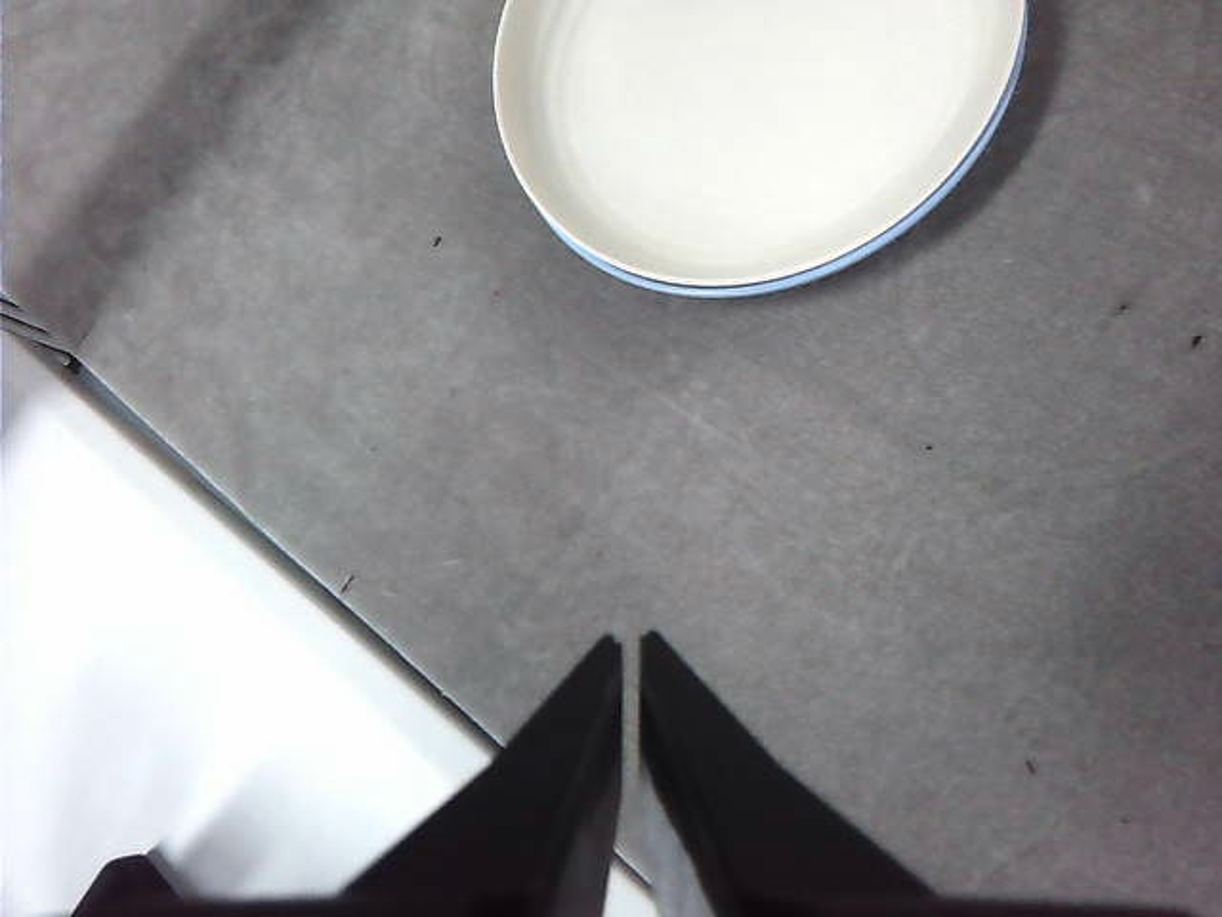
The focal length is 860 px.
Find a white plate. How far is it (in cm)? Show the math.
Location: (718, 148)
Endpoints: (505, 148), (982, 148)
Size in pixels = 982 − 505 = 477 px
True size ≈ 18.4 cm
Depth = focal length × true size / size in pixels = 860 × 18.4 / 477 = 33.2 cm
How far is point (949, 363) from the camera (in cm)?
30.5
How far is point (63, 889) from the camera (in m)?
0.378
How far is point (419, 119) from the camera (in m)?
0.414
